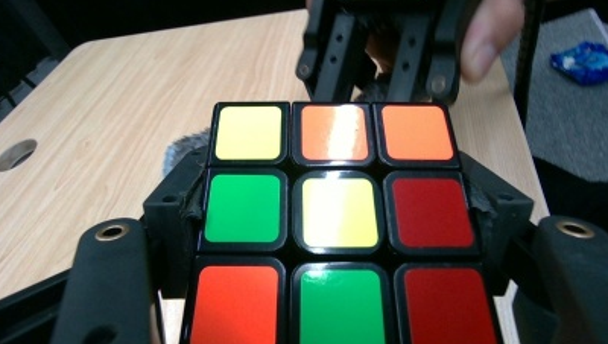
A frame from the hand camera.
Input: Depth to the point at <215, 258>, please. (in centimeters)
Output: ~7.1 cm
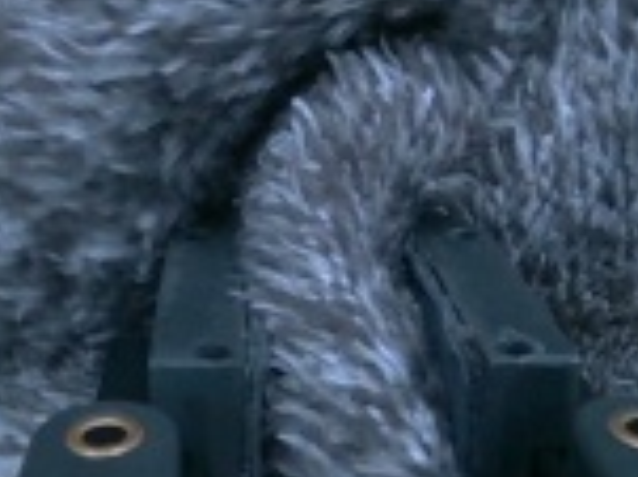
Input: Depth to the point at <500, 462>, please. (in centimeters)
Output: ~7.7 cm
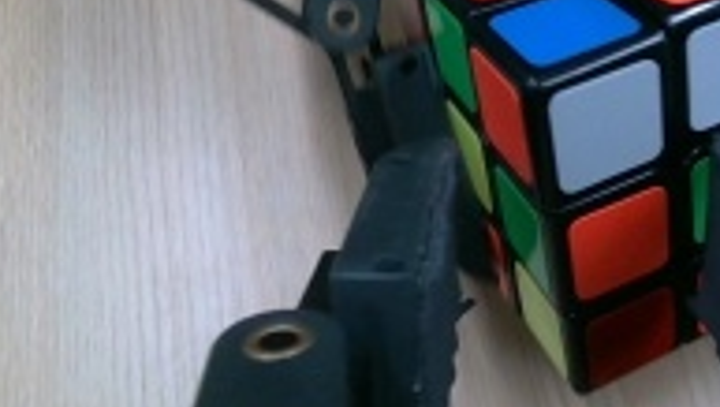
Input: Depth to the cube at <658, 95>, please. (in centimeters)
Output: ~9.1 cm
